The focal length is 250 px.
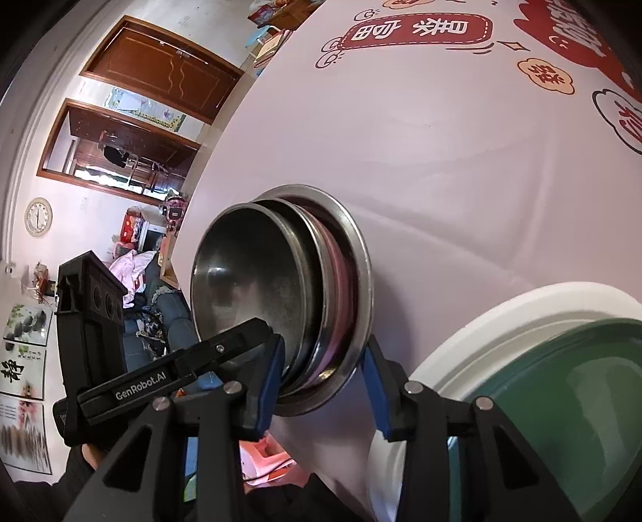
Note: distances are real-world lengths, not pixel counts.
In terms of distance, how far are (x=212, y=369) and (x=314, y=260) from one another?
0.294ft

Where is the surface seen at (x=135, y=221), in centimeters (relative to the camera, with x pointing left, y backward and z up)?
(191.8, -193.0, 55.7)

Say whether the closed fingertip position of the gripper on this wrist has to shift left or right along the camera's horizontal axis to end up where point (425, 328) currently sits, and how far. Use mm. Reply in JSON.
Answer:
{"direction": "right", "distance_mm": 60}

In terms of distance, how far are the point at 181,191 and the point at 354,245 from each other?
323.3 centimetres

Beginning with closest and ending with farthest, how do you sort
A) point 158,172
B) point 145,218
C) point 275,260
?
point 275,260
point 145,218
point 158,172

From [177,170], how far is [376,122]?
12.471 feet

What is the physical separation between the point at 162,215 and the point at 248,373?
2.859m

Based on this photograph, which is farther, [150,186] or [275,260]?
[150,186]

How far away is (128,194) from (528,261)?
127.65 inches

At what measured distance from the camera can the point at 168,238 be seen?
1.628 meters

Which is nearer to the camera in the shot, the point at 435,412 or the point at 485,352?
the point at 435,412

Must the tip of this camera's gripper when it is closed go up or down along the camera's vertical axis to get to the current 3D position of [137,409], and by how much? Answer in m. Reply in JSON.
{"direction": "down", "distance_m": 0.030}

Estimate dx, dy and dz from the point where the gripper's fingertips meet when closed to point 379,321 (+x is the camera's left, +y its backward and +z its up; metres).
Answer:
(-0.036, -0.023, 0.008)

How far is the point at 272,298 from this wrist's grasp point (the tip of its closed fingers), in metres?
0.048

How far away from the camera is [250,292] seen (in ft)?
0.528

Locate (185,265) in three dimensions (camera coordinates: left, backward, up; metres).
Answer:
(0.213, -0.341, 0.016)

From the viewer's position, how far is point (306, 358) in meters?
0.108

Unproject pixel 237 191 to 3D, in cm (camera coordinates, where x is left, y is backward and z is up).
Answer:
(10.4, -27.8, 10.4)

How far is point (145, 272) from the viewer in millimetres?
1662

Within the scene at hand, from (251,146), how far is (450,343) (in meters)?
0.311

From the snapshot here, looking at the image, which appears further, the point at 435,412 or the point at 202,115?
the point at 202,115

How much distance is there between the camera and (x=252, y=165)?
26.8 centimetres

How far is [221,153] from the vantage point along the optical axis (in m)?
0.336

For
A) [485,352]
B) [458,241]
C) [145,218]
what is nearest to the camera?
[485,352]

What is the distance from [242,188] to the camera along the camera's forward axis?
0.273 metres

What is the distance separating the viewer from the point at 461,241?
12.8 cm

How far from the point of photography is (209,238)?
149 millimetres
